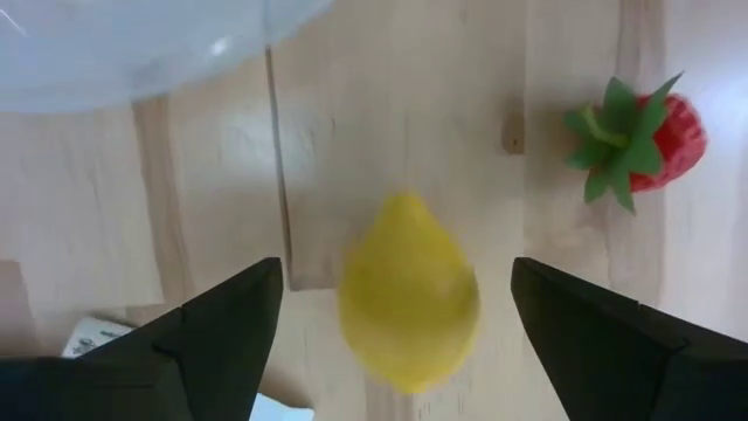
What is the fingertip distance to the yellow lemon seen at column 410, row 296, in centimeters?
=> around 0.7 centimetres
